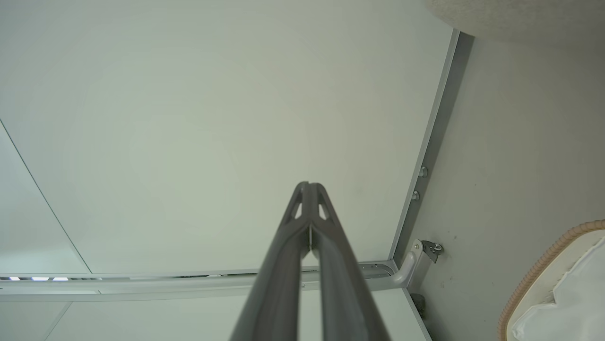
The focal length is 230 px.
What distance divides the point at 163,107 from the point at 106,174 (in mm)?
279

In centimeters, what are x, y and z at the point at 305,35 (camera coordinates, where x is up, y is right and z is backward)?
(31.9, 0.8, -54.5)

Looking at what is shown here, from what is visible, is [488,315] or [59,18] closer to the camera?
[59,18]

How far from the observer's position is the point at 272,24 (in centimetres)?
53.0

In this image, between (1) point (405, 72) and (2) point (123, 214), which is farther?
(2) point (123, 214)

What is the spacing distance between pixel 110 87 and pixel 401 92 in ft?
2.438

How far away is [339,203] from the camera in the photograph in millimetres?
791

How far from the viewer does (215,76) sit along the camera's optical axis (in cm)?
56.7

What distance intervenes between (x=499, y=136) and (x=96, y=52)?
0.959 meters

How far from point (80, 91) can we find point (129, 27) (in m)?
0.206

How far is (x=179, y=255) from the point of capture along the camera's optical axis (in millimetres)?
830

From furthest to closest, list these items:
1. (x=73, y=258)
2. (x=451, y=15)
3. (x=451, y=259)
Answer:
(x=73, y=258), (x=451, y=259), (x=451, y=15)

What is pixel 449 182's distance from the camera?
704 mm

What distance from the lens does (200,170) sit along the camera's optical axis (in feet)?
2.224

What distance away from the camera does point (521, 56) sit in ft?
1.531

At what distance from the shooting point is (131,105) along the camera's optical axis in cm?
57.3

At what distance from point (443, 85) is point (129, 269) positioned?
3.969 feet

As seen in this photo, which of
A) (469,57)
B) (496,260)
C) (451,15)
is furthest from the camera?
(469,57)

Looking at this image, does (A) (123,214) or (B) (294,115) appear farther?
(A) (123,214)

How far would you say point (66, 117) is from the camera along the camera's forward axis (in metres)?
0.566

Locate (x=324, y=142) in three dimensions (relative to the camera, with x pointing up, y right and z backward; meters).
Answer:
(0.081, 0.067, -0.680)

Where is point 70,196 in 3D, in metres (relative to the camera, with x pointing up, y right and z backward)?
(-0.078, -0.698, -0.670)

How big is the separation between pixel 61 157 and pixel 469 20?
3.087 feet
